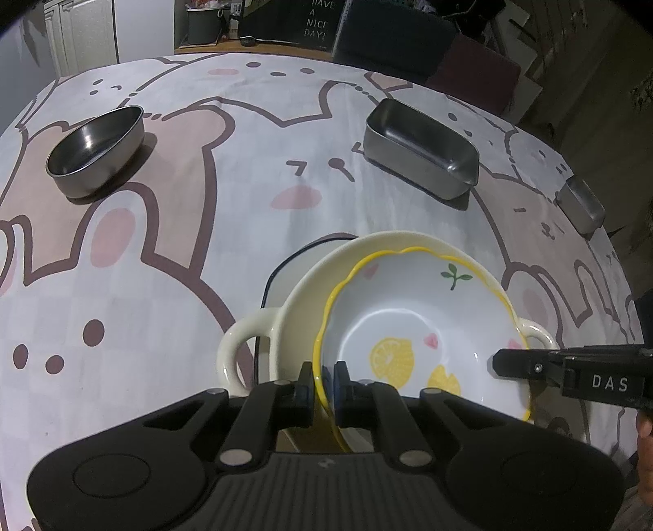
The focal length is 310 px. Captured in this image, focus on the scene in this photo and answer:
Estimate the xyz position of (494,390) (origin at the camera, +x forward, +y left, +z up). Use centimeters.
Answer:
(17.8, -11.6, -6.3)

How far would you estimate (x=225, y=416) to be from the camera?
0.09 meters

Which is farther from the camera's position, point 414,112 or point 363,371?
point 414,112

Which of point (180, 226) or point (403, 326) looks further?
point (180, 226)

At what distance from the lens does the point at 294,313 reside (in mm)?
156

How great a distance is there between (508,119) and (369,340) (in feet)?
8.77

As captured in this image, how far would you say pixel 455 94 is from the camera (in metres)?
1.51

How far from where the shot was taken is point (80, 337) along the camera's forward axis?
0.577 ft

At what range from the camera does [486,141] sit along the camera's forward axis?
43.0 centimetres

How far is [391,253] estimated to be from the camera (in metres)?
0.18

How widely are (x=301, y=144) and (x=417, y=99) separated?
28.4 cm

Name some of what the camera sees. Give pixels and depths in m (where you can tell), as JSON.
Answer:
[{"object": "rectangular stainless-steel tray", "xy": [422, 149]}, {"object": "round stainless-steel bowl", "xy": [96, 151], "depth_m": 0.232}]

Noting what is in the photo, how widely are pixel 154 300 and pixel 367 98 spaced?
40.3 centimetres

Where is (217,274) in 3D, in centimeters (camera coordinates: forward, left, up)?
(22.4, 8.2, 1.8)

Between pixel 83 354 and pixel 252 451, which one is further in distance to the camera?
pixel 83 354

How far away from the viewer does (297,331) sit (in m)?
0.16

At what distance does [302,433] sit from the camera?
0.425 ft

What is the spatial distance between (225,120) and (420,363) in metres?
0.33
